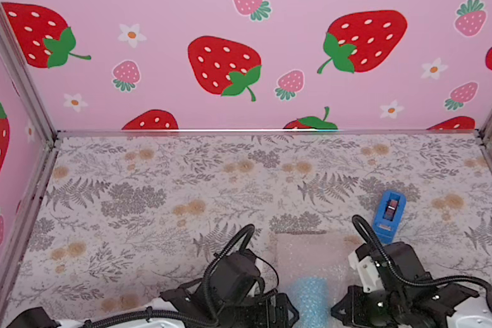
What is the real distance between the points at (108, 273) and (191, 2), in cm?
60.8
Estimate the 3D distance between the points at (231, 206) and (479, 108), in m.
0.709
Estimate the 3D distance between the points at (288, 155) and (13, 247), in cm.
69.7
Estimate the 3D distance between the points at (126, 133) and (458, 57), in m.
0.864
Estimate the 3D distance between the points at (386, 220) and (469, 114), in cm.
44.6
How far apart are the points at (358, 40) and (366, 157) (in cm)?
29.8
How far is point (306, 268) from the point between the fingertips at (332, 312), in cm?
9.4
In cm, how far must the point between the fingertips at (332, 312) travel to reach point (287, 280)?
10.2
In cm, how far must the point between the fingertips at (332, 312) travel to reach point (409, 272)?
22.5
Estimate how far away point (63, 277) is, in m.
0.980
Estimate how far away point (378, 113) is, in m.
1.231
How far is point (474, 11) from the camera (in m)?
1.016
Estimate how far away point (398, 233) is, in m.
1.045
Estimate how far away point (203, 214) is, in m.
1.078
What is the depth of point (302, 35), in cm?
106.7
